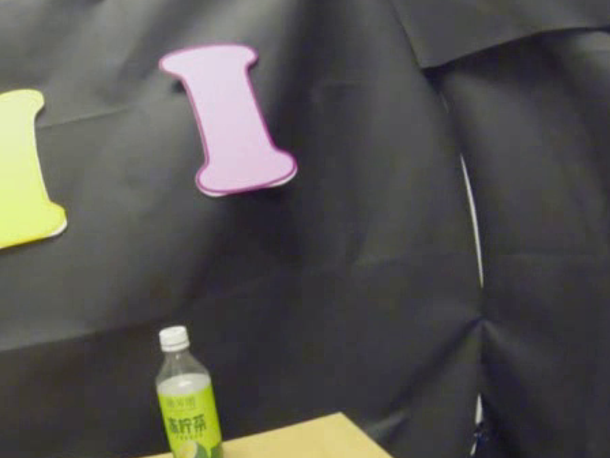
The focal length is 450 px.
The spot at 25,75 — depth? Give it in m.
Roughly 0.619 m
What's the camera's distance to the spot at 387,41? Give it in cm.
Roughly 85.4 cm
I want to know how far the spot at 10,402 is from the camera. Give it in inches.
Roughly 20.8 in
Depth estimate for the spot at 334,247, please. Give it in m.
Roughly 0.783 m
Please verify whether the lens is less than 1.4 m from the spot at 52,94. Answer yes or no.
Yes
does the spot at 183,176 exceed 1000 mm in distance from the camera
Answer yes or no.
No
